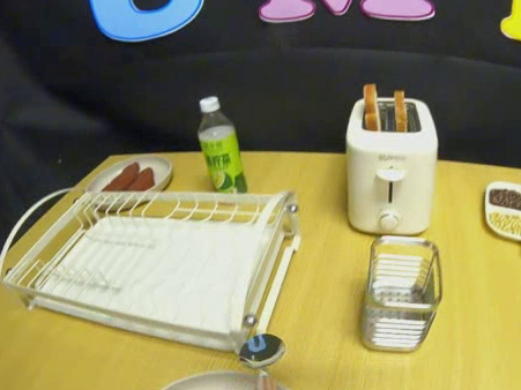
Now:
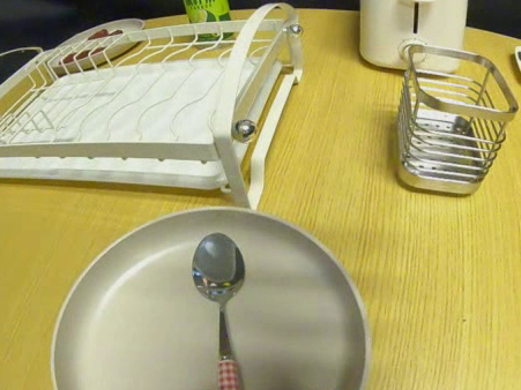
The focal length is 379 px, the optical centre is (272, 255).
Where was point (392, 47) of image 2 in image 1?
[371, 216]
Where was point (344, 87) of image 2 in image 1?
[333, 251]
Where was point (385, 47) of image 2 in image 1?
[366, 216]
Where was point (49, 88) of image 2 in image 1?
[93, 227]
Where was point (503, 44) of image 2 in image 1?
[478, 180]
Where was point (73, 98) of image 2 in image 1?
[115, 243]
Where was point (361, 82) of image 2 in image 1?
[346, 247]
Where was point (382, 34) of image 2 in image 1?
[364, 204]
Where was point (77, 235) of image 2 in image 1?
[130, 371]
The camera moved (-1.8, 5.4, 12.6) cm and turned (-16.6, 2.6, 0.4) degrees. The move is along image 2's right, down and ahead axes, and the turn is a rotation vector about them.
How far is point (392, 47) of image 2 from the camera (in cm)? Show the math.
Match in image 1: (371, 216)
Lens distortion: too large to triangulate
Estimated depth ≈ 33.1 cm
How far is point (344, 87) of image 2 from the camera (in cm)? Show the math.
Match in image 1: (333, 251)
Lens distortion: too large to triangulate
Estimated depth ≈ 35.3 cm
